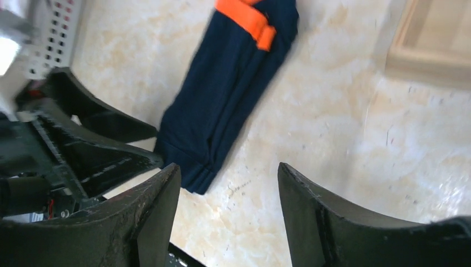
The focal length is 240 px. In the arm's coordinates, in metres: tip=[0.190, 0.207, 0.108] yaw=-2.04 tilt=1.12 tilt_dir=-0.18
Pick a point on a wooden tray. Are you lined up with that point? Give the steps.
Wooden tray: pixel (429, 55)
Where the gripper would land if it went straight down: (279, 171)
Gap right in the image ~ 0.111 m
Gap up in the image ~ 0.065 m
Image right, in the arm's axes = (cos(yaw), sin(yaw)) = (cos(-2.04), sin(-2.04)) = (-0.452, -0.892)
Image up, in the arm's axes = (-sin(yaw), cos(yaw)) = (0.892, -0.452)
Move = gap right * image right + gap up * image up = 0.111 * (-0.452, -0.892) + 0.065 * (0.892, -0.452) = (0.008, -0.128) m
Target = tip + move = (0.190, 0.207) + (0.008, -0.128) = (0.198, 0.079) m
Length of the move = sqrt(0.008**2 + (-0.128)**2) = 0.128 m
Lined up (within 0.02 m)? 0.128 >= 0.02, so no
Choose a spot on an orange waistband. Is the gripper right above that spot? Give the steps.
Orange waistband: pixel (257, 19)
Where the gripper would land if it went straight down: (279, 171)
Gap right in the image ~ -0.002 m
Gap up in the image ~ 0.132 m
Image right, in the arm's axes = (cos(yaw), sin(yaw)) = (cos(-2.04), sin(-2.04)) = (-0.452, -0.892)
Image up, in the arm's axes = (-sin(yaw), cos(yaw)) = (0.892, -0.452)
Move = gap right * image right + gap up * image up = -0.002 * (-0.452, -0.892) + 0.132 * (0.892, -0.452) = (0.119, -0.058) m
Target = tip + move = (0.190, 0.207) + (0.119, -0.058) = (0.309, 0.149) m
Length of the move = sqrt(0.119**2 + (-0.058)**2) = 0.132 m
Lined up (within 0.02 m)? 0.132 >= 0.02, so no
